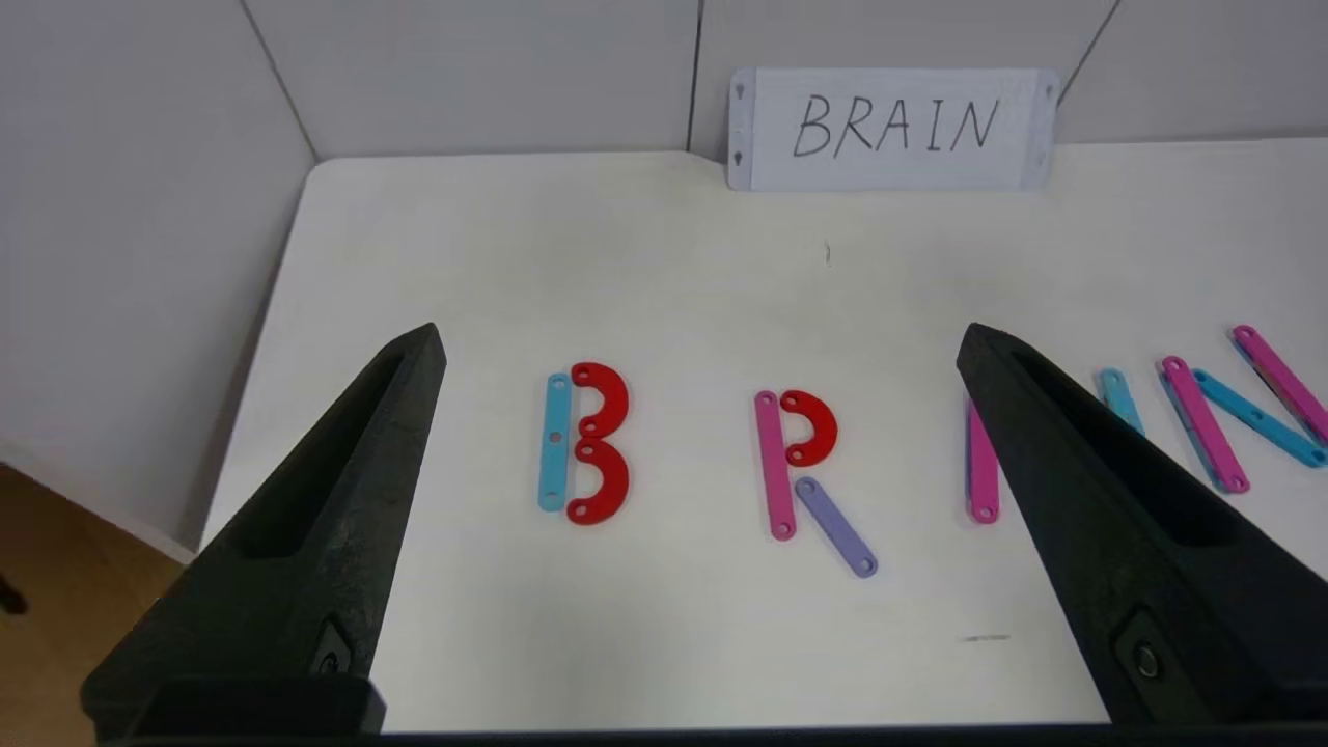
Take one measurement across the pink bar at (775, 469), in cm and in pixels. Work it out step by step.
True span ≈ 12.5 cm
Opposite edges: (765, 390), (785, 540)
Span in pixels = sqrt((785 - 765)^2 + (540 - 390)^2) = 151 px
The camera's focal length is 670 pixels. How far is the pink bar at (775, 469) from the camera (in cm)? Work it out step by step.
Depth = focal length * true span / span in pixels = 670 * 12.5 / 151 = 55.5 cm
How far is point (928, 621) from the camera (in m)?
0.471
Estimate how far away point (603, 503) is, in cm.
50.4
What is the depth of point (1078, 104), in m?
0.710
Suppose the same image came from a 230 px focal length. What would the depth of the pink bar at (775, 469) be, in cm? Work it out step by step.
Depth = focal length * true span / span in pixels = 230 * 12.5 / 151 = 19.0 cm
